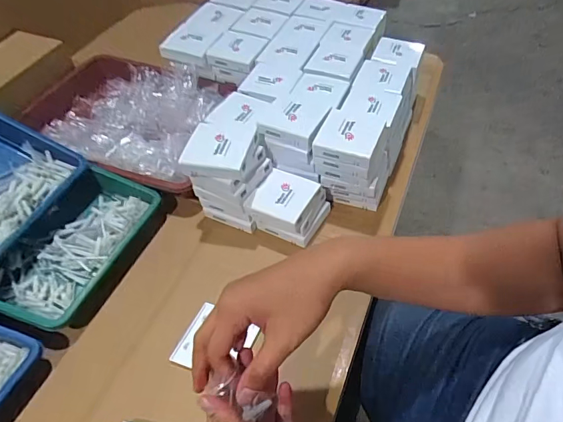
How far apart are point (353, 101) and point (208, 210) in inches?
11.23

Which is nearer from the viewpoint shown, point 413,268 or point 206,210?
point 413,268

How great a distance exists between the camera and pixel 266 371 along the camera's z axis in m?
0.332

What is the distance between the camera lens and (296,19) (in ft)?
2.750

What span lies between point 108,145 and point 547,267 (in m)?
0.659

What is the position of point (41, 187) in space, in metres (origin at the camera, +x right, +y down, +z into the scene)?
(-0.328, -0.028, 0.655)

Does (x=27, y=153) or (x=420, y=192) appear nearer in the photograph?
(x=27, y=153)

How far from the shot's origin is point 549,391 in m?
0.249

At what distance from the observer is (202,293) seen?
2.030ft

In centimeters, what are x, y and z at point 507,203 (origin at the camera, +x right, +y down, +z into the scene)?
(103.6, -3.7, 174.9)

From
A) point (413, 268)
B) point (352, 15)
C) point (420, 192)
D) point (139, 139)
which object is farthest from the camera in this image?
point (420, 192)

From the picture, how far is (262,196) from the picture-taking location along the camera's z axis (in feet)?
2.010

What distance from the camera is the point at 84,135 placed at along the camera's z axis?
74.4 cm

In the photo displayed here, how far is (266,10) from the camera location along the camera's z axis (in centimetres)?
85.6

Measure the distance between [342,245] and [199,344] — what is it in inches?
6.21

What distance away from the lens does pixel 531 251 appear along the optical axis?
36.3 cm

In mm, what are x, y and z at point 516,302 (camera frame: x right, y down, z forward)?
(229, 88, 363)

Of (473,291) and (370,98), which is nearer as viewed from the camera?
(473,291)

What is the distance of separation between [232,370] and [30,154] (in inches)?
19.70

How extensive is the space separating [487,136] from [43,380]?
1.958 m

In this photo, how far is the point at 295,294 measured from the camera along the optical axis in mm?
337

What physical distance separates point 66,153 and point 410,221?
1.274m

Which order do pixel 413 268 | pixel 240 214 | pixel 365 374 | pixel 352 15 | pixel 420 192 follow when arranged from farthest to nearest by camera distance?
pixel 420 192, pixel 352 15, pixel 240 214, pixel 365 374, pixel 413 268
